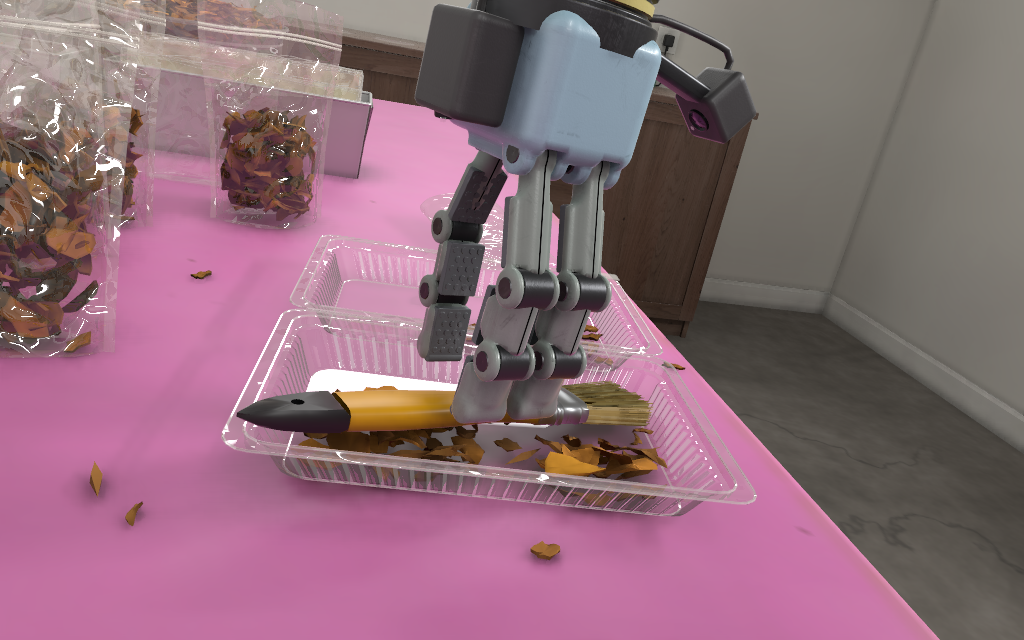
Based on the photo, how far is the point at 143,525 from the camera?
10.31 inches

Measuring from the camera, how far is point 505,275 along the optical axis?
27.0cm

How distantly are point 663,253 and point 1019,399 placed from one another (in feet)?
3.893

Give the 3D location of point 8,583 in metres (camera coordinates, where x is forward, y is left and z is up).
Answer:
(0.228, 0.152, -0.079)

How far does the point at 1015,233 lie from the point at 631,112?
2.680 m

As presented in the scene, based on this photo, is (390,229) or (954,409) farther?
(954,409)

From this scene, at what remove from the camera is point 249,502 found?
0.284 meters

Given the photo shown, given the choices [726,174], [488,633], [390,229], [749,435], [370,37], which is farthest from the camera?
[726,174]

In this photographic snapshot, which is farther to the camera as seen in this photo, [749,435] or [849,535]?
[849,535]

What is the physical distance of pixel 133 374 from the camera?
0.353m

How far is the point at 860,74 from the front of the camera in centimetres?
292.1

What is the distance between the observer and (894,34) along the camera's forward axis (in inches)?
113.52

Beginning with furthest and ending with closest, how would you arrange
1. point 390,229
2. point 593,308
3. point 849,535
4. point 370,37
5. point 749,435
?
point 370,37, point 849,535, point 390,229, point 749,435, point 593,308

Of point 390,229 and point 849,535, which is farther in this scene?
point 849,535

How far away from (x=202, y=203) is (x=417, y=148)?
45.4 cm

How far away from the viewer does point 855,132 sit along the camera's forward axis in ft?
9.886

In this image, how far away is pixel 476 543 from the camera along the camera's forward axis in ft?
0.939

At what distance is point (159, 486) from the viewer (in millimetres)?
283

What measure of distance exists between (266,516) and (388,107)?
1.178 m

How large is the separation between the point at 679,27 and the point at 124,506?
28.0 centimetres

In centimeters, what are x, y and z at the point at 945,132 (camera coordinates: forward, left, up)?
(275.3, -157.4, 68.1)

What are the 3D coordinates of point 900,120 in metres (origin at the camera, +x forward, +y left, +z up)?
(2.978, -1.526, 0.784)

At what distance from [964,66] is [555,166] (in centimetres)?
302.4
